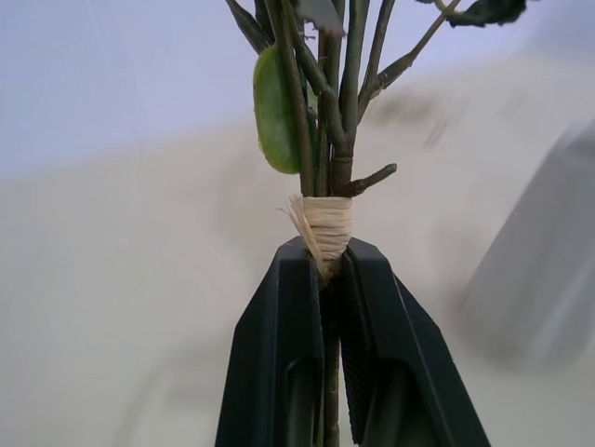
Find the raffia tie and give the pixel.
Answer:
[323,226]

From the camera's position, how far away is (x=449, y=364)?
0.202 feet

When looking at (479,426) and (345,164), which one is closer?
(479,426)

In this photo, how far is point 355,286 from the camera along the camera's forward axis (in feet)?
0.23

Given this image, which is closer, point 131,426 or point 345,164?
point 345,164

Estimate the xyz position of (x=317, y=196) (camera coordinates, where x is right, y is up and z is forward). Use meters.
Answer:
(0.005, 0.007, 0.090)

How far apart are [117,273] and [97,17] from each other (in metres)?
0.33

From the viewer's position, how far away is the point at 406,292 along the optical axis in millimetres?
73

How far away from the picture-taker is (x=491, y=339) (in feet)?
0.79

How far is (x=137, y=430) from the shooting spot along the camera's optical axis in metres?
0.21

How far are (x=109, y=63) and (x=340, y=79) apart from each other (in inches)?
19.21

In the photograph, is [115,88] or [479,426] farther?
[115,88]

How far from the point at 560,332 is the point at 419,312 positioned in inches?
9.03

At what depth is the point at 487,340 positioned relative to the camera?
240mm

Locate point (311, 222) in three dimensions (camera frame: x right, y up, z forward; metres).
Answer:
(0.004, 0.001, 0.084)

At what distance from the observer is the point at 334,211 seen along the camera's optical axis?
8.4 centimetres

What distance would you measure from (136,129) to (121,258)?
0.27 meters

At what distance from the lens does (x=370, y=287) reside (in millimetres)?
70
